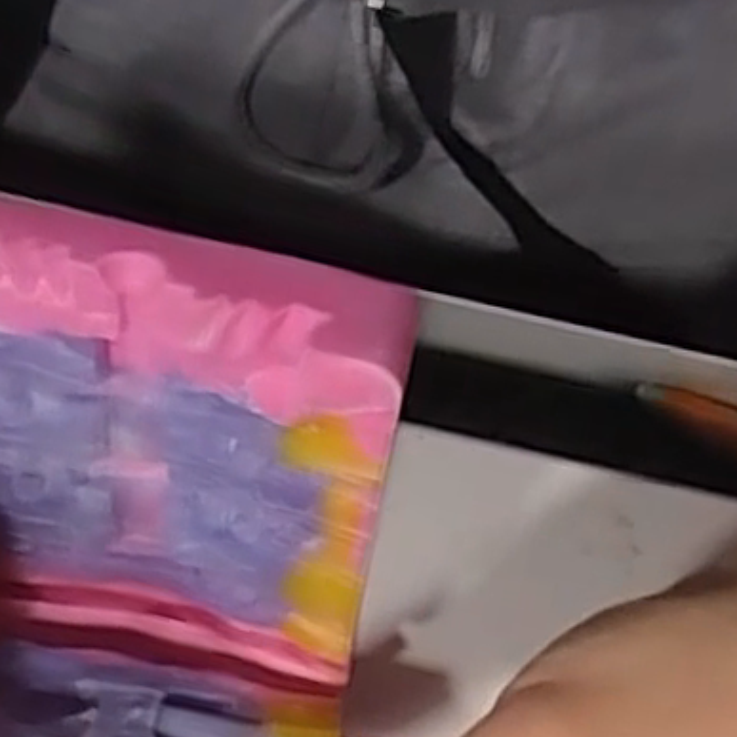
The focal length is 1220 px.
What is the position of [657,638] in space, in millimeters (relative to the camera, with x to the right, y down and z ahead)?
(45, 42, 188)

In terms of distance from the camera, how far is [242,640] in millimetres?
235

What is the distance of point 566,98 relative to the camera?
0.399 m

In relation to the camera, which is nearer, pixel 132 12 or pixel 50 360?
pixel 50 360

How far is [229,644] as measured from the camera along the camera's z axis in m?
0.235

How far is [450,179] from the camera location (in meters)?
0.426

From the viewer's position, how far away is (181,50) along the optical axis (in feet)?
1.346

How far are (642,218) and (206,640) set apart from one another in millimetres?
250

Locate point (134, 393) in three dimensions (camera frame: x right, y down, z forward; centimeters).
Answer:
(-3.8, 0.4, 19.8)

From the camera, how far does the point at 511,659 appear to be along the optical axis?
0.831 feet

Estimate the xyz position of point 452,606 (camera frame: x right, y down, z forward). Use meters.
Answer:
(0.018, 0.051, 0.257)

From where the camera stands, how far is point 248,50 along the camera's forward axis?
401 mm

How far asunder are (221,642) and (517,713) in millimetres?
73

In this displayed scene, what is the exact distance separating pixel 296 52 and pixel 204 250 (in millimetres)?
236

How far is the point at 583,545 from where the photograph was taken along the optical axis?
0.870ft

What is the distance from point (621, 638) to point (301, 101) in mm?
260

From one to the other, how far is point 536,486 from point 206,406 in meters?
0.106

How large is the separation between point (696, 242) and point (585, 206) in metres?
0.040

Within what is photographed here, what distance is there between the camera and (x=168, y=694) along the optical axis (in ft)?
0.709
